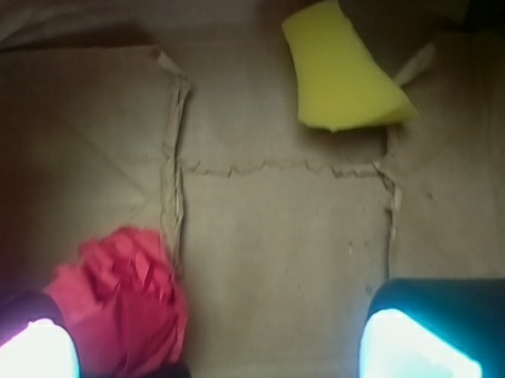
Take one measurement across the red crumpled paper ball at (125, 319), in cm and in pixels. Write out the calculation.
True size ≈ 5.6 cm
Endpoints: (93, 238), (147, 373)
Apparent size = √((147 − 93)² + (373 − 238)²) = 145 px
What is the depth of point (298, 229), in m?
0.193
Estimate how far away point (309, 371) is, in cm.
18.3
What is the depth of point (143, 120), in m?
0.198
